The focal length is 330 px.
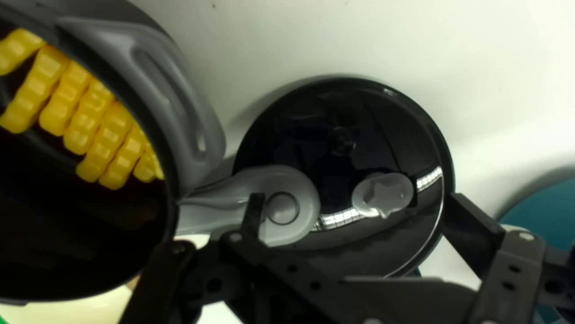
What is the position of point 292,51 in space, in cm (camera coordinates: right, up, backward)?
(0.1, 5.7, -16.7)

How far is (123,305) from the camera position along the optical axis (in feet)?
0.715

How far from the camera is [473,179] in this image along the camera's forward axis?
0.211 m

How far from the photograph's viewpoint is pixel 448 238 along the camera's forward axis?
152 mm

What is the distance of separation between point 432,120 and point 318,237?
0.312 ft

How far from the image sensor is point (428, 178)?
193 millimetres

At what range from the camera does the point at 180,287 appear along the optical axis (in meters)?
0.094

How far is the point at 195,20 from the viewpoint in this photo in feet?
0.520

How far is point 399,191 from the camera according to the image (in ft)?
0.598

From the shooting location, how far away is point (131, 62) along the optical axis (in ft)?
0.305

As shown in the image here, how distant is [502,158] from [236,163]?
0.531 ft

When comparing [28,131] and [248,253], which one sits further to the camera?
[28,131]

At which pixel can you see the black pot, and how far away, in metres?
(168, 197), 0.110 metres

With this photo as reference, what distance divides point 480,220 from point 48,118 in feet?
0.655

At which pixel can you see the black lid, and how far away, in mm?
[341, 122], 178 mm

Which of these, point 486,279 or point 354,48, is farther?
point 354,48

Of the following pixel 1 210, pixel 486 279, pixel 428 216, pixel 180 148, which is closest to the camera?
pixel 486 279

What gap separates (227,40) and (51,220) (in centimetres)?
13.3

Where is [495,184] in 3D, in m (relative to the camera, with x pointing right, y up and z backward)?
(0.133, -0.014, -0.213)
